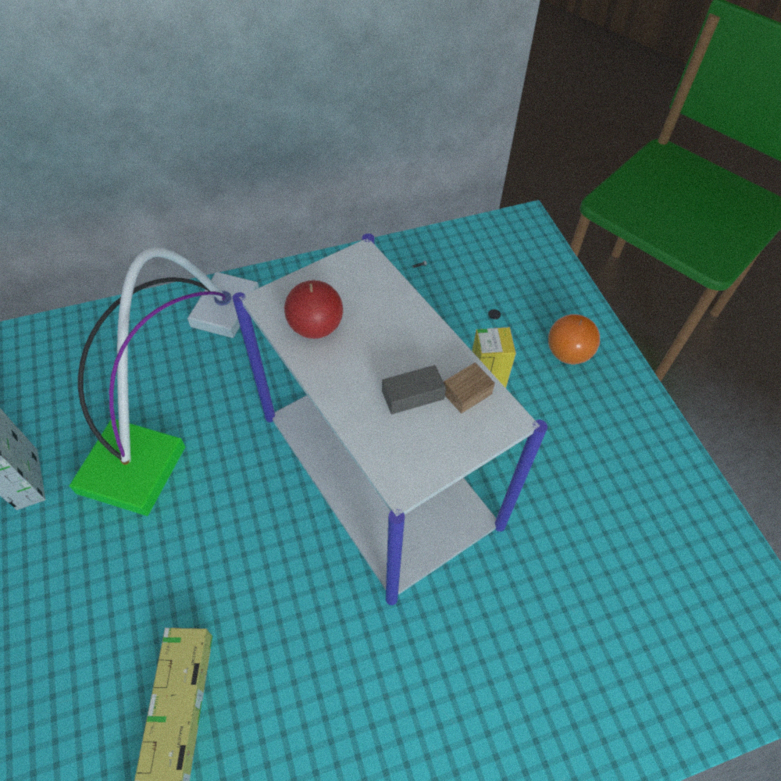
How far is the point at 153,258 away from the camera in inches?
50.74

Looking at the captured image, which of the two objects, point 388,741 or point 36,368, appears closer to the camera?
point 388,741

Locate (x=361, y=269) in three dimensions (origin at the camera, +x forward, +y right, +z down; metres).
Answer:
(0.799, -0.034, -0.146)

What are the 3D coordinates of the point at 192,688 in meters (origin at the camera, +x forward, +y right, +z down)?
(0.757, -0.225, 0.339)

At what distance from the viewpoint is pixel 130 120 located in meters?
1.053

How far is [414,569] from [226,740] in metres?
0.294

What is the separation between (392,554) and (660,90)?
286.1 cm

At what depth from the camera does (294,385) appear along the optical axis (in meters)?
1.032

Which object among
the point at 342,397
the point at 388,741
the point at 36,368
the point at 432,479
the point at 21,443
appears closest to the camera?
the point at 432,479

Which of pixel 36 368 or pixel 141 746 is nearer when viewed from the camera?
pixel 141 746

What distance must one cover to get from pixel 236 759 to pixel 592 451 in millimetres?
615

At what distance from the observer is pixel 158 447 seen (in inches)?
36.82

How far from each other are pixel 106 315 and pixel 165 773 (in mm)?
564

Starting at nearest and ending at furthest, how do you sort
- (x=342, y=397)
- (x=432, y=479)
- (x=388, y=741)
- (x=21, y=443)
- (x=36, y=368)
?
(x=432, y=479), (x=342, y=397), (x=388, y=741), (x=21, y=443), (x=36, y=368)

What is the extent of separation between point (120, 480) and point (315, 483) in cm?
26.4

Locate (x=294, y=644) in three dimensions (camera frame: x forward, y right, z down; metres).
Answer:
(0.821, -0.119, 0.313)

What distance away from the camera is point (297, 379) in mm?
714

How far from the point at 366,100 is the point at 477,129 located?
24.6 cm

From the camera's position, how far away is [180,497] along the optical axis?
3.040 feet

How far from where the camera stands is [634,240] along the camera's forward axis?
172.4 cm

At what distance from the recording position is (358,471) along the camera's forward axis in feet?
3.096

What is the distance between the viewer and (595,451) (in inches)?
38.43
